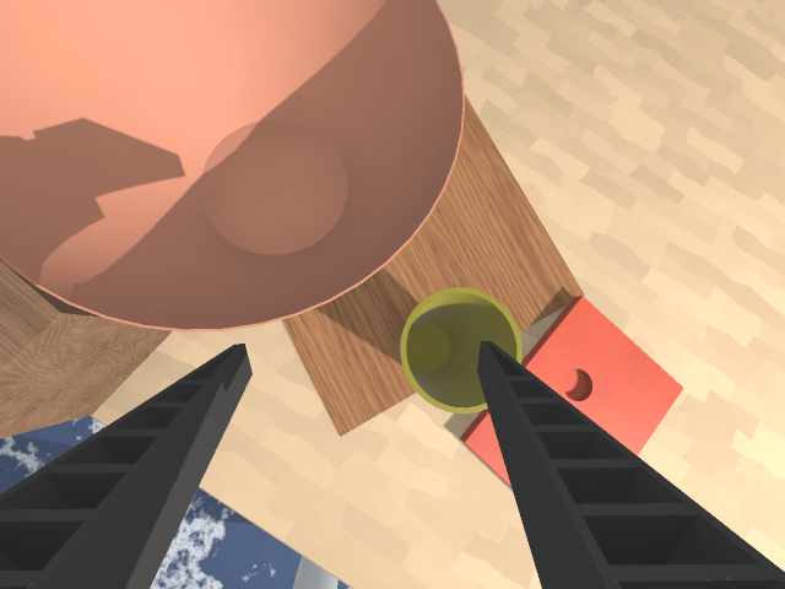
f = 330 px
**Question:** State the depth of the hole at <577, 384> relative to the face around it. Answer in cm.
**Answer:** 0.8 cm.

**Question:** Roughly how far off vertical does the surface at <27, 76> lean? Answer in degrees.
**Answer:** 22 deg.

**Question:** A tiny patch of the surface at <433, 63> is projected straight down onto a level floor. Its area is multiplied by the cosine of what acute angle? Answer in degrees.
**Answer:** 70 deg.

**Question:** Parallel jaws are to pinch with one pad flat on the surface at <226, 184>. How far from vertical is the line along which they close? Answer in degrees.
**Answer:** 0 deg.

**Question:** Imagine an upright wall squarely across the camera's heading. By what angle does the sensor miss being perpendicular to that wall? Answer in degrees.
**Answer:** 10 deg.

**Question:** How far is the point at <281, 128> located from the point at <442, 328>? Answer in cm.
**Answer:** 21.9 cm.

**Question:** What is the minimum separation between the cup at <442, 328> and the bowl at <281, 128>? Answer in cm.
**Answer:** 2.8 cm.

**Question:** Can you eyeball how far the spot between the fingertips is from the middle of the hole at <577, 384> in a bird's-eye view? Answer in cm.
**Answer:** 17.6 cm.

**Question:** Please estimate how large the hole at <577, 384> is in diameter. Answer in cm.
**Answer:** 2.6 cm.

